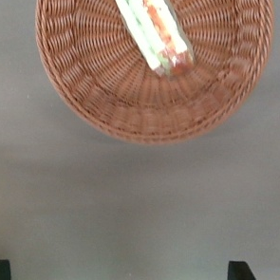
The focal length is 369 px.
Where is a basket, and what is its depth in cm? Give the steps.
Position in the image: (72, 58)
Edge pixels: (36, 29), (272, 29)
Span in the image = 272 − 36 = 236 px
True span ≈ 29.2 cm
Distance = focal length × true span / span in the image = 369 × 29.2 / 236 = 45.7 cm
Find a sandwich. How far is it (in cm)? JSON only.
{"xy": [152, 16], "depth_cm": 40.5}
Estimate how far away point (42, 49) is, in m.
0.470
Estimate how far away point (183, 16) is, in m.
0.479
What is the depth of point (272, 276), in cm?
64.7
